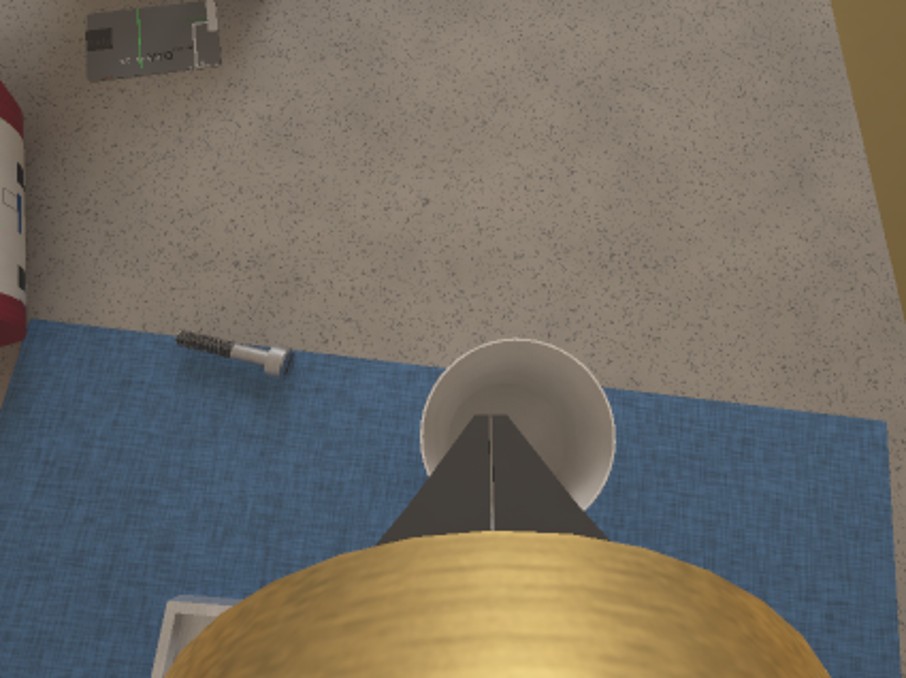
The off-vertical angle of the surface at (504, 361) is 4 degrees.
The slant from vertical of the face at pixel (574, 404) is 5 degrees.
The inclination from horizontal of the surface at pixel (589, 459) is 86 degrees.
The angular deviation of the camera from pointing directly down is 14 degrees.
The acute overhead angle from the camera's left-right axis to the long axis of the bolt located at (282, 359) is 15 degrees.
